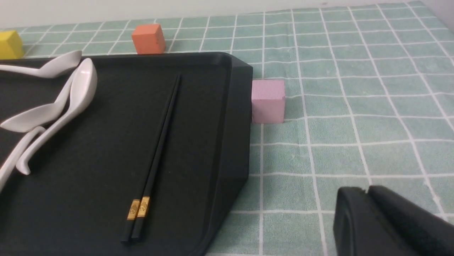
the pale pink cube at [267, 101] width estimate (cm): 3
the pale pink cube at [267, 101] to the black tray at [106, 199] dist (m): 0.18
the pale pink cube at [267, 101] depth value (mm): 331
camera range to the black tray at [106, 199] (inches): 12
